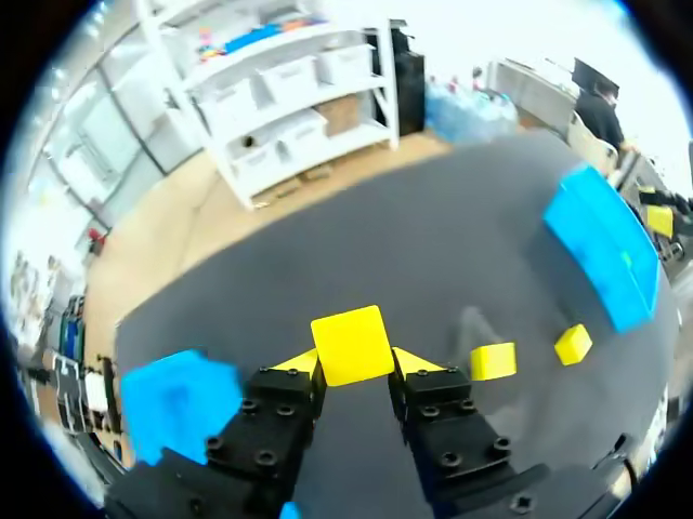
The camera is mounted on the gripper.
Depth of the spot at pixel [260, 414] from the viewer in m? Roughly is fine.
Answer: 0.06 m
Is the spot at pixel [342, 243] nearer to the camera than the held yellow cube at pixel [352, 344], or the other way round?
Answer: The held yellow cube at pixel [352, 344]
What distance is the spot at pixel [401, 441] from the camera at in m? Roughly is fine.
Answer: 0.16 m
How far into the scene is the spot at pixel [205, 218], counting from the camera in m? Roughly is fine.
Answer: 1.39 m
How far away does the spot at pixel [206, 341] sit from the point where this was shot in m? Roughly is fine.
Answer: 0.22 m
